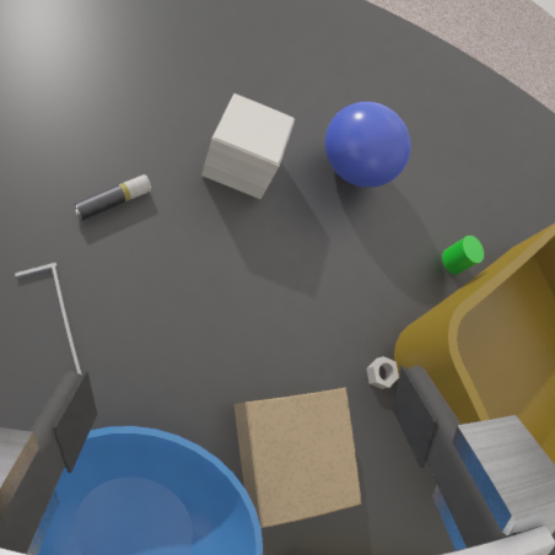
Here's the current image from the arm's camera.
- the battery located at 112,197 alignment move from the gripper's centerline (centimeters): 7.3 to the left; 3.8 up
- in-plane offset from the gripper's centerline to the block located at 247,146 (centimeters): 0.2 to the right; 6.5 up
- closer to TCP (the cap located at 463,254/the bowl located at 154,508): bowl
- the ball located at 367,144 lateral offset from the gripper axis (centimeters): 7.4 to the right
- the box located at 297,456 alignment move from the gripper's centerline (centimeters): 2.6 to the right; 6.9 down
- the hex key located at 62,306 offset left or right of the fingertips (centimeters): 9.4 to the left
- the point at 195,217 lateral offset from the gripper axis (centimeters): 2.7 to the left
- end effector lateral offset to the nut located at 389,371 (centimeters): 8.8 to the right
